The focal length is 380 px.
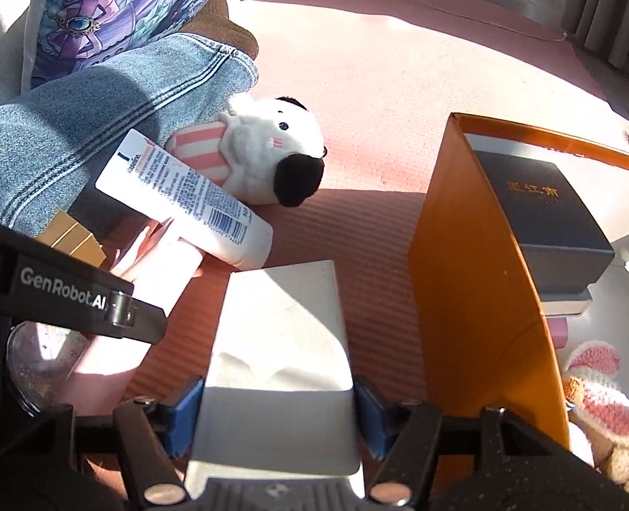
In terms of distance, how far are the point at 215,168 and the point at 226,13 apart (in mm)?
367

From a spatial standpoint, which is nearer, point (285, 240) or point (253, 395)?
point (253, 395)

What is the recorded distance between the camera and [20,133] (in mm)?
178

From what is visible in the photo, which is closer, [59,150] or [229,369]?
[229,369]

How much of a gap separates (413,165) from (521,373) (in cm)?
25.1

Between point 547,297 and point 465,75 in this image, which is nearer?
point 547,297

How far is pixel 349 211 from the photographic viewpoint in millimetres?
296

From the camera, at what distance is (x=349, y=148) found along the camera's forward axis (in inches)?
13.57

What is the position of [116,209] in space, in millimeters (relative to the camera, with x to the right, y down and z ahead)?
(-150, -38, 266)

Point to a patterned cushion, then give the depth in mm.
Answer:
(121, 1), 234 mm

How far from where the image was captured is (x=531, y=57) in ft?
1.894

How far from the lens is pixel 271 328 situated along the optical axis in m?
0.142

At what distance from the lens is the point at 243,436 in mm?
104

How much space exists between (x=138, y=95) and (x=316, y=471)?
0.950 feet

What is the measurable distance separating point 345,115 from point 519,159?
226 mm

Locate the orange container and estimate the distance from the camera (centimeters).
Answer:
(476, 295), 15.8 centimeters

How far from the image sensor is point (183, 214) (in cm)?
20.3

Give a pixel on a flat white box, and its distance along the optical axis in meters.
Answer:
(280, 316), 0.148 meters

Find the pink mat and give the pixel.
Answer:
[388,74]

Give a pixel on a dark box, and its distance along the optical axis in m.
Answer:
(537, 213), 0.160 m

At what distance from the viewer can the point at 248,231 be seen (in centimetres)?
23.3

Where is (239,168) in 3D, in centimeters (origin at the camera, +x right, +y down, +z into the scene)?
(-4.9, -5.8, 25.0)
